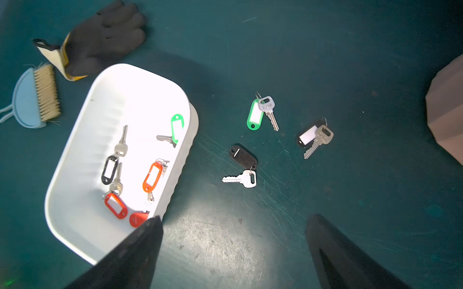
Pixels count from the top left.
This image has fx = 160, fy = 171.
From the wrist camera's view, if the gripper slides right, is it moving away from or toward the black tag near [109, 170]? away from
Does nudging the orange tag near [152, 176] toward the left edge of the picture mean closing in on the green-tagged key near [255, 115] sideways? no
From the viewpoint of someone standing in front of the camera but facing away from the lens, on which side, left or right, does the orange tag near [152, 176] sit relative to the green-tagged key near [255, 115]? left
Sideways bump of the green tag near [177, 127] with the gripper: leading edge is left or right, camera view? left
